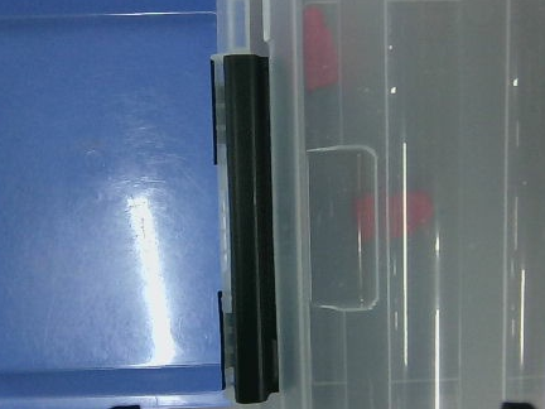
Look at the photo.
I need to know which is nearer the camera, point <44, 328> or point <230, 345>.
point <230, 345>

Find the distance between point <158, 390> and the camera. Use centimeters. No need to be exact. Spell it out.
forty-seven centimetres

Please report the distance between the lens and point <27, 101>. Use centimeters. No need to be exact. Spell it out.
forty-six centimetres

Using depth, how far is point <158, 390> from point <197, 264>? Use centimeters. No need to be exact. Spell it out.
ten centimetres

